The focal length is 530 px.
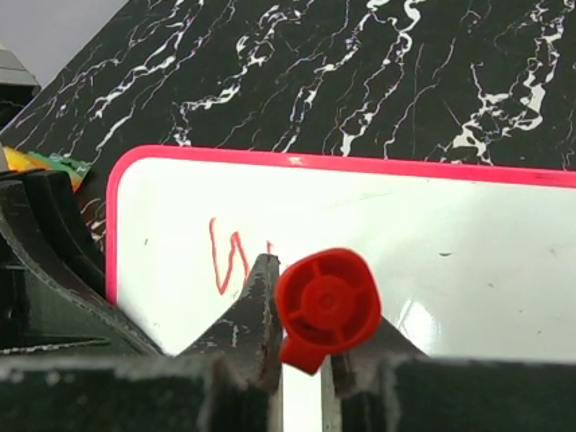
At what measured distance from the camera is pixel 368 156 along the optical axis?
1.461 feet

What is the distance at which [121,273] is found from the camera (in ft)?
0.863

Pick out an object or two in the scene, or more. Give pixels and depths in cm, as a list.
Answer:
- marker (329, 305): 8.0 cm

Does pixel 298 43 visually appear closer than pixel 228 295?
No

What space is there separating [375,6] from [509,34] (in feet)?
0.475

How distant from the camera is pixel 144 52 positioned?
0.618m

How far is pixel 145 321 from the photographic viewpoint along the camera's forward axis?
262 mm

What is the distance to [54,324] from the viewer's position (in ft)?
0.830

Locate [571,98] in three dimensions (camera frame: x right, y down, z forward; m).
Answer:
(0.232, -0.096, 0.415)

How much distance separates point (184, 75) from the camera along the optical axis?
0.573 metres

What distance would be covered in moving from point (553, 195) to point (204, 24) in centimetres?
51.6

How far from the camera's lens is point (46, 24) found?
0.648 meters

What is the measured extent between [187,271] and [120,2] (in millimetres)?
592

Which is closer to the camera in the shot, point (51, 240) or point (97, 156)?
point (51, 240)

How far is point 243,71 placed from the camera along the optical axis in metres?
0.549

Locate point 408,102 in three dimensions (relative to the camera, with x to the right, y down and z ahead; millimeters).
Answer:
(108, -101, 463)

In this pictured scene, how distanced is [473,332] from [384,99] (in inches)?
12.23

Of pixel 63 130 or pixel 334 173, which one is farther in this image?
pixel 63 130
